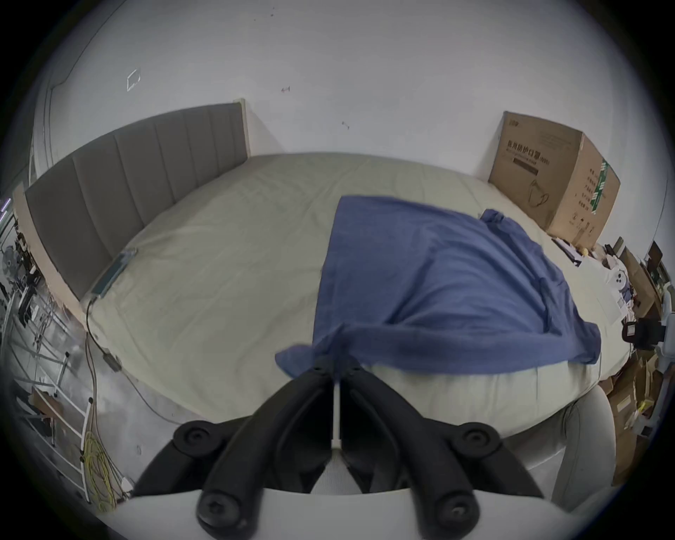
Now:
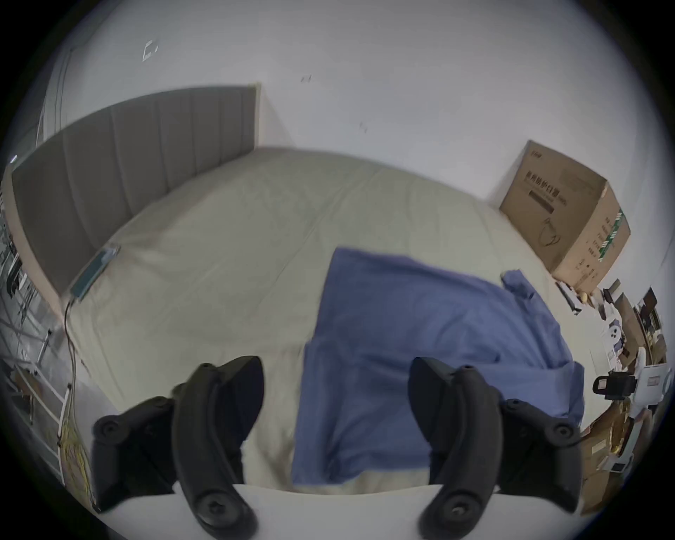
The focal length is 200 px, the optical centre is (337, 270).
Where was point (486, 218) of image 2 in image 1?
[472, 189]
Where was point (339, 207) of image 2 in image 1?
[331, 192]
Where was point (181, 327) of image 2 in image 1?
[202, 293]
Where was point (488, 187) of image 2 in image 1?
[473, 163]
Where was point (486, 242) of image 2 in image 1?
[472, 206]
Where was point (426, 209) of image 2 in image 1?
[412, 185]
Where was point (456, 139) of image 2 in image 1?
[433, 121]
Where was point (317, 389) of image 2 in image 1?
[326, 321]
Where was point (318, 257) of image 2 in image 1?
[317, 228]
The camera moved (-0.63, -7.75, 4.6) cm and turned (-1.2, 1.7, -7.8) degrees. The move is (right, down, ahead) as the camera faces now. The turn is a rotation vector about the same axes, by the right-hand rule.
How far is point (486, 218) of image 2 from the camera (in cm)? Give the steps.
In image 1: (472, 189)
Lens distortion: too large to triangulate
Depth ≈ 70.6 cm
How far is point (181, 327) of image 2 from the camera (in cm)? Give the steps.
In image 1: (202, 293)
Lens distortion: too large to triangulate
Depth ≈ 21.3 cm
